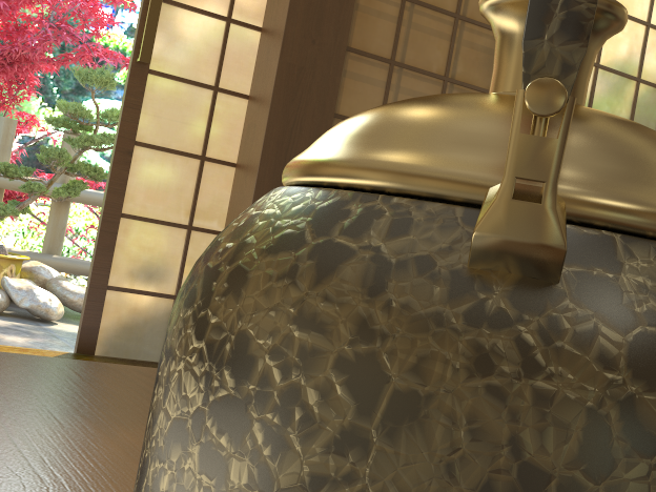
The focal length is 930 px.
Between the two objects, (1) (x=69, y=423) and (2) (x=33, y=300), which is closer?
(1) (x=69, y=423)

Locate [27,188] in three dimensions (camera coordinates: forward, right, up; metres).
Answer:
(4.78, -1.56, 0.30)

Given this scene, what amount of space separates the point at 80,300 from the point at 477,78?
7.70ft

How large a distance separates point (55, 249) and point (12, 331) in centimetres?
166

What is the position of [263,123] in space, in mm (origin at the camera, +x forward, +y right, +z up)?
(3184, -223, 421)

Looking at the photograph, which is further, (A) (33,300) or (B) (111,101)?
(B) (111,101)

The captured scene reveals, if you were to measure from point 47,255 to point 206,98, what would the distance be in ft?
8.59

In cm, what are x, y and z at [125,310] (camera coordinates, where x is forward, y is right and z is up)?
(318, -69, -22)

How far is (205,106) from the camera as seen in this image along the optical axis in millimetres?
3261

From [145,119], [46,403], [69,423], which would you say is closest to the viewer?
[69,423]

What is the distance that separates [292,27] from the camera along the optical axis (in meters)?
3.18

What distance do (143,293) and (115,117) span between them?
202cm

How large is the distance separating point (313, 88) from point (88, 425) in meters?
2.74

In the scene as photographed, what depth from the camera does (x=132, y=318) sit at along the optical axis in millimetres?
3196

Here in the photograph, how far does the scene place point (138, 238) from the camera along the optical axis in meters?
3.18

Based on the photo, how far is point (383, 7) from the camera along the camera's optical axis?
3.46 meters

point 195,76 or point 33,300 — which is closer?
point 195,76

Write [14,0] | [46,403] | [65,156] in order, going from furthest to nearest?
[14,0], [65,156], [46,403]

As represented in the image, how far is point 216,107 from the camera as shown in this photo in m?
3.28

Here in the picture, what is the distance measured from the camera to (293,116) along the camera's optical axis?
321 cm

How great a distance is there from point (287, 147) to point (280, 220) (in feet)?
9.91

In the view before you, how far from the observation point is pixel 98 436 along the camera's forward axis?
1.82ft

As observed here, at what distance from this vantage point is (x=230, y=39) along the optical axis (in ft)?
10.8
